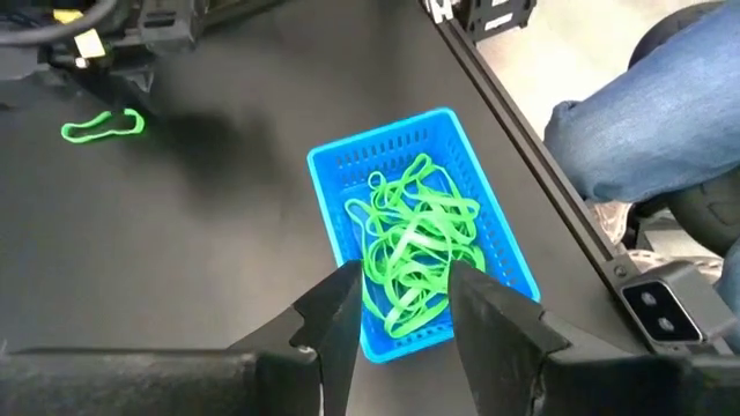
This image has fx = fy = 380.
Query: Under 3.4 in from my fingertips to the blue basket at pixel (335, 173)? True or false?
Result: false
